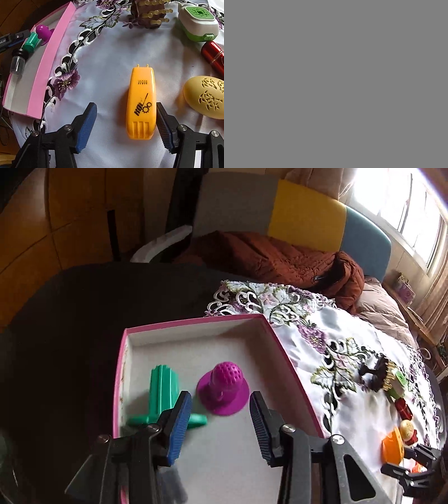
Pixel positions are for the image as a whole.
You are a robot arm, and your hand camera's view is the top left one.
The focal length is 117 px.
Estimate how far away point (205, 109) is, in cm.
8.8
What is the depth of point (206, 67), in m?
0.121
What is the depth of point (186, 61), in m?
0.133
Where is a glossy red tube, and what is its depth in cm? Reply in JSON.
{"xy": [222, 62], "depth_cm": 10.1}
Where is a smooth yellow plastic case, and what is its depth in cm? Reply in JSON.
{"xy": [141, 102], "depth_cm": 9.7}
